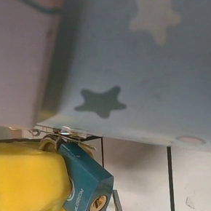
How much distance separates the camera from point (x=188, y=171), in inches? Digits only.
6.4
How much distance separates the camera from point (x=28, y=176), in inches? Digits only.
4.2
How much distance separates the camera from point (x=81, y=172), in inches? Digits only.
4.1
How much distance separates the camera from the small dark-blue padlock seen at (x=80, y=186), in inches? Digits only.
4.1
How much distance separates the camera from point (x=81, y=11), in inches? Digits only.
2.0
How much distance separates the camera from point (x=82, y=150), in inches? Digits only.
4.3
